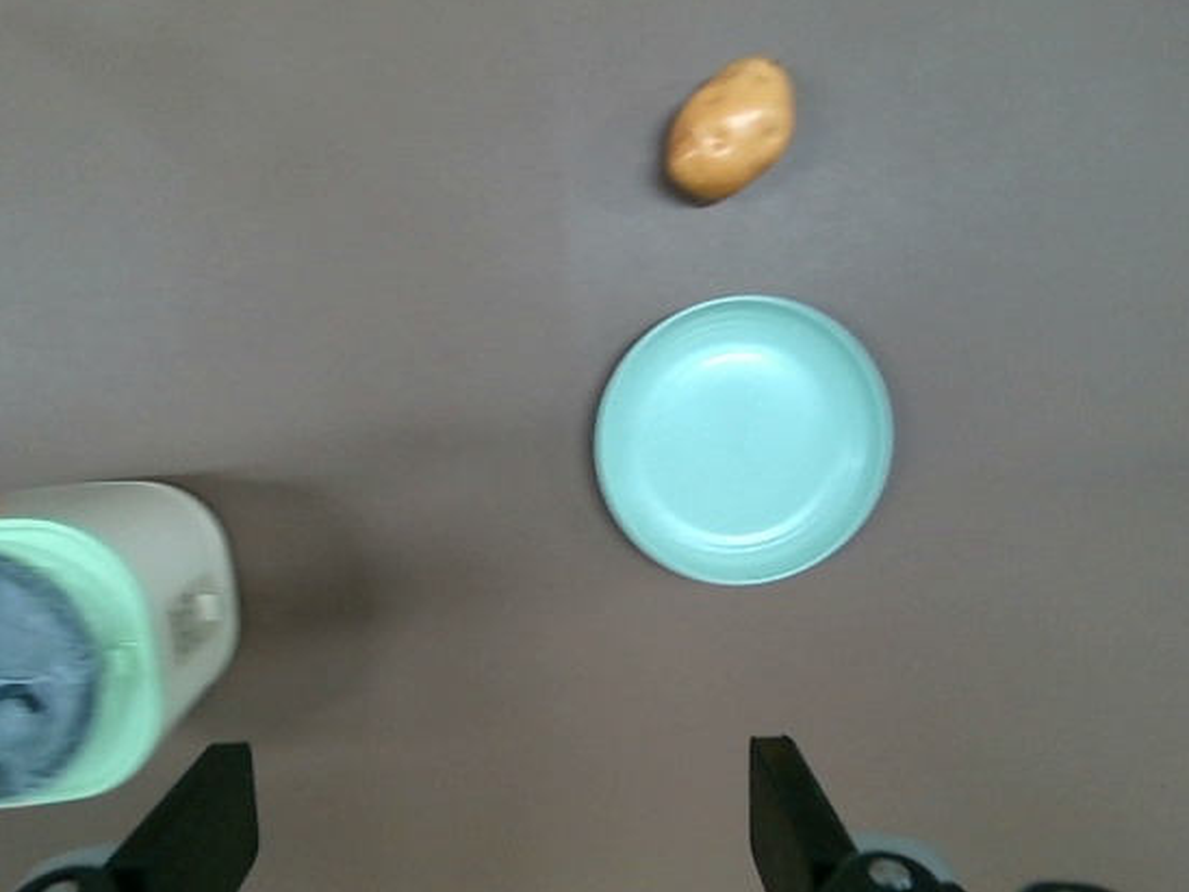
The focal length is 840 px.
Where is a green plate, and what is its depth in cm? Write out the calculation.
Position in the image: (743, 419)
Opposite edges: (596, 469), (890, 411)
Apparent span = sqrt((890 - 596)^2 + (469 - 411)^2) = 300 px
Actual span ≈ 20.5 cm
Distance from the camera = focal length * actual span / apparent span = 840 * 20.5 / 300 = 57.4 cm
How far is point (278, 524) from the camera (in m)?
0.603
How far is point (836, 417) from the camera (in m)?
0.581
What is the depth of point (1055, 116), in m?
0.564
